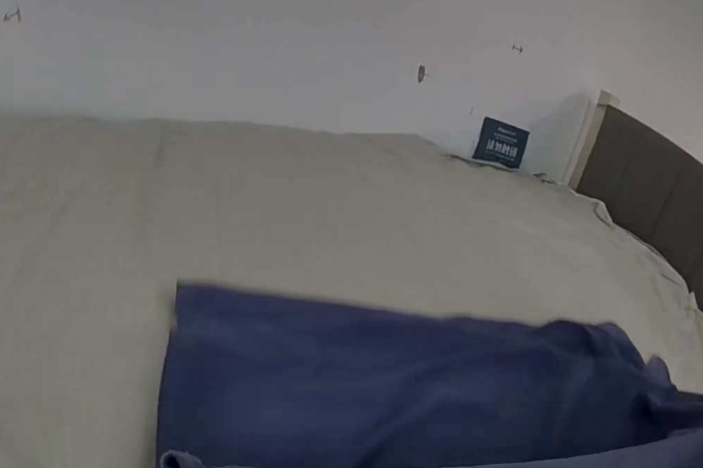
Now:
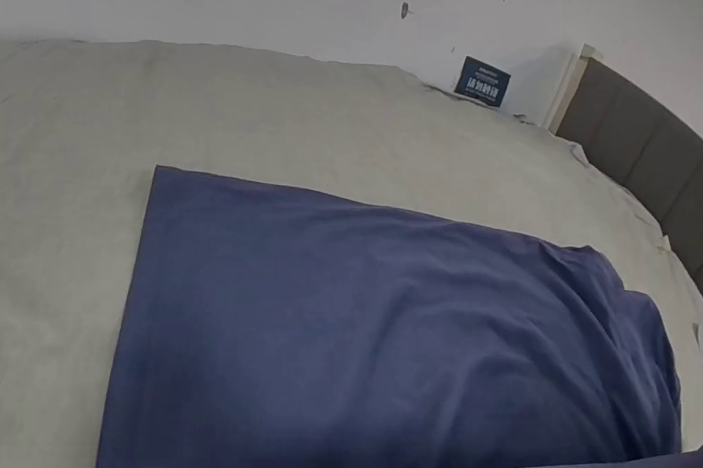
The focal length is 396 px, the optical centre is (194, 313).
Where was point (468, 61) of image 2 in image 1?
[486, 122]
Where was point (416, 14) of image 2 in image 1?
[431, 76]
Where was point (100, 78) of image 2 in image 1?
[107, 170]
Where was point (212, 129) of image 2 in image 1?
[226, 240]
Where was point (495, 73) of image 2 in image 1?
[513, 132]
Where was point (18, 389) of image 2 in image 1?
out of view
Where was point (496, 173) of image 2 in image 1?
[524, 258]
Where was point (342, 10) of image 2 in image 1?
[356, 77]
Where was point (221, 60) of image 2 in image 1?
[234, 142]
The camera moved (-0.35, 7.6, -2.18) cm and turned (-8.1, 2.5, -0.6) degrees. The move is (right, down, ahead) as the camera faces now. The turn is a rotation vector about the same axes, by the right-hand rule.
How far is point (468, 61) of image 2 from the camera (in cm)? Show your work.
Match in image 1: (486, 122)
Lens distortion: too large to triangulate
Estimated depth ≈ 76.4 cm
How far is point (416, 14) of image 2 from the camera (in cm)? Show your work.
Match in image 1: (431, 76)
Lens distortion: too large to triangulate
Estimated depth ≈ 69.9 cm
